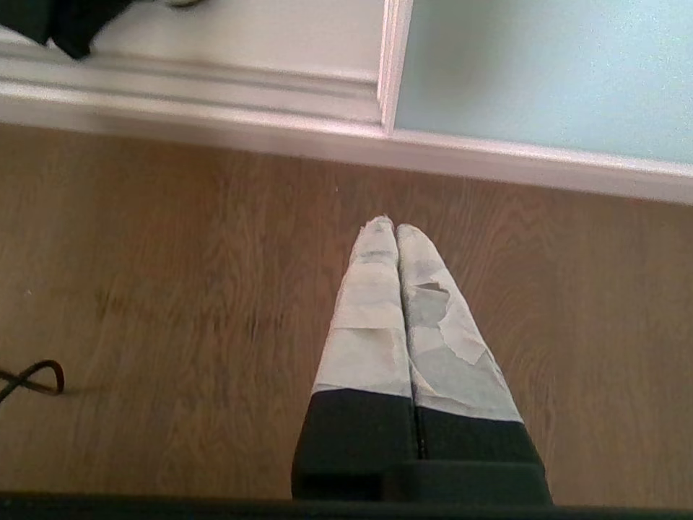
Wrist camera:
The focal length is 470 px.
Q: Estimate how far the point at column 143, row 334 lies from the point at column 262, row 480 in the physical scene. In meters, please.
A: Straight line: 0.256 meters.
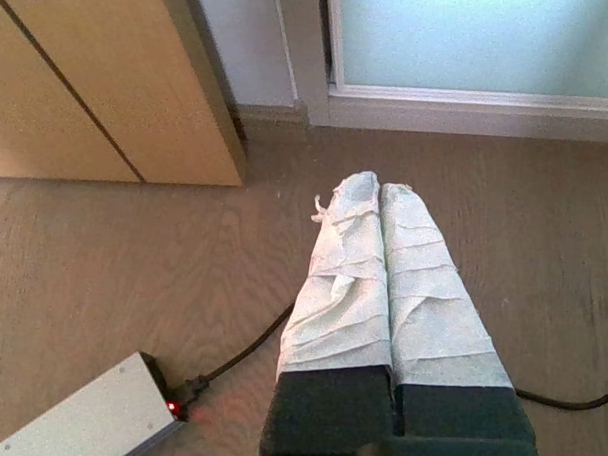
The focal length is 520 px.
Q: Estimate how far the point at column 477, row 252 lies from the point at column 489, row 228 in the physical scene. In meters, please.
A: Straight line: 0.042 meters.
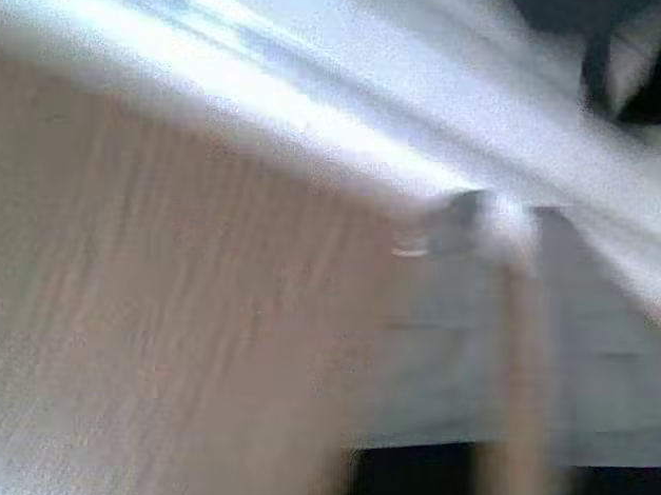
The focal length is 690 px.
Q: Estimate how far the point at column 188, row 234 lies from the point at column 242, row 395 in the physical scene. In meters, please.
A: Straight line: 0.100 meters.
